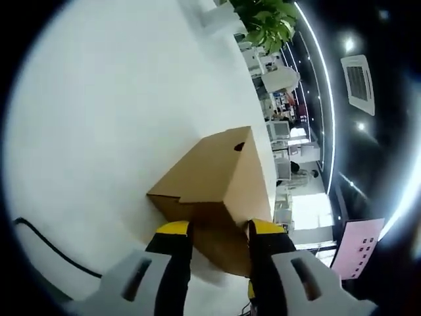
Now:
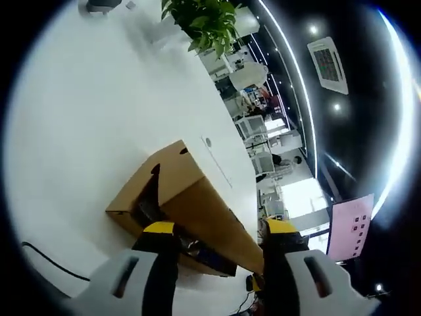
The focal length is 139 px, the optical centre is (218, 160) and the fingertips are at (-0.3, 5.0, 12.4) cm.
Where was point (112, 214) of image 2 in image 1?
[153, 198]
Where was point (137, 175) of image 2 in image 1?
[186, 157]
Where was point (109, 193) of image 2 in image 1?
[155, 172]
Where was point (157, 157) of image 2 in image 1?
[212, 141]
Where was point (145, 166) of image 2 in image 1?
[196, 149]
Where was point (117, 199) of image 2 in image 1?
[161, 182]
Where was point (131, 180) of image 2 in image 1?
[180, 161]
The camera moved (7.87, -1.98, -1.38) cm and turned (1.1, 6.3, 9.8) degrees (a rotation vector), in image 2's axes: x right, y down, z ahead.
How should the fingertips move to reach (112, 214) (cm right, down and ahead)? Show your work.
Same point in image 1: (153, 198)
Lens distortion: too large to triangulate
Estimated depth ≈ 14.2 cm
Right of the camera ≈ -14.8 cm
Down from the camera ≈ 7.6 cm
From the fingertips = (right, down, depth) − fingertips = (-14.8, 7.6, 14.2) − (-0.3, 5.0, 12.4) = (-14.5, 2.6, 1.8) cm
Between the fingers? no
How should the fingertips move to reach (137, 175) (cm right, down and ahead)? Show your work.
Same point in image 1: (186, 157)
Lens distortion: too large to triangulate
Estimated depth ≈ 19.8 cm
Right of the camera ≈ -13.2 cm
Down from the camera ≈ 2.4 cm
From the fingertips = (right, down, depth) − fingertips = (-13.2, 2.4, 19.8) − (-0.3, 5.0, 12.4) = (-12.9, -2.6, 7.4) cm
Between the fingers? no
